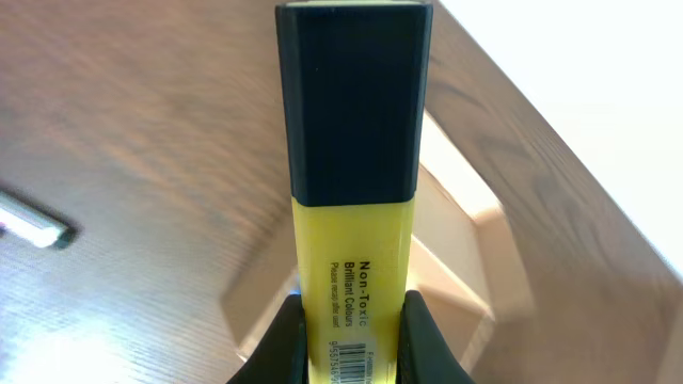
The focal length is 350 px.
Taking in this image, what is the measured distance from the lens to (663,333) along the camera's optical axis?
2.286 feet

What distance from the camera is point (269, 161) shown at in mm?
321

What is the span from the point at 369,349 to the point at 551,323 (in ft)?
1.869

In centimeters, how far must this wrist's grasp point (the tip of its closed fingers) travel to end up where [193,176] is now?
23.9

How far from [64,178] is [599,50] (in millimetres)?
530

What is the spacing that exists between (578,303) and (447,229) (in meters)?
0.383

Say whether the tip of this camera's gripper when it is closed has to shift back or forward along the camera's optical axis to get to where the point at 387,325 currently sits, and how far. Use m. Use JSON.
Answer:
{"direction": "back", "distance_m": 0.018}

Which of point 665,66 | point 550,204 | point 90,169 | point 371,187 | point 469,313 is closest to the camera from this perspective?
point 371,187

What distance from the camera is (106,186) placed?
265mm

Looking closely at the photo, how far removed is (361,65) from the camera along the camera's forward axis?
0.056 meters

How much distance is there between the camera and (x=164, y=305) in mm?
287

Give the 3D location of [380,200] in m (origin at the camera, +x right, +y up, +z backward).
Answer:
(0.007, -0.001, -0.065)

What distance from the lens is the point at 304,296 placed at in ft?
0.245

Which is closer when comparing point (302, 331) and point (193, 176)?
point (302, 331)

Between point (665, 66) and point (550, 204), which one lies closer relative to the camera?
point (665, 66)

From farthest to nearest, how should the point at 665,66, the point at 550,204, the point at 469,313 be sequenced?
the point at 550,204 > the point at 665,66 > the point at 469,313

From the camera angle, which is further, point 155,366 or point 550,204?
point 550,204

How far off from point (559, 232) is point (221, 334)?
1.625 feet

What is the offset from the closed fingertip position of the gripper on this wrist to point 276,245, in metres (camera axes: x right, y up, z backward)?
(-0.059, -0.014, -0.213)

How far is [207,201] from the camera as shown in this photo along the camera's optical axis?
298mm

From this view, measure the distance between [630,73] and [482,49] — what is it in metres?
0.164

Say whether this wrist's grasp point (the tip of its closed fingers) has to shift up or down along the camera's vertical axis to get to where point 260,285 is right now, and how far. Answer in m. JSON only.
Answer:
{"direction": "down", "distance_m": 0.039}

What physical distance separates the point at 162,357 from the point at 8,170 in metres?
0.181

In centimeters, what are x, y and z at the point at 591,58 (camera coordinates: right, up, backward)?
(28.4, 15.4, -39.2)

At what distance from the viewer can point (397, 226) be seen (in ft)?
0.223

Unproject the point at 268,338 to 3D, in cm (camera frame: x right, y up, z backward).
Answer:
(-1.5, -2.9, -6.9)

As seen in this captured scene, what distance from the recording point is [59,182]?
25.2 cm
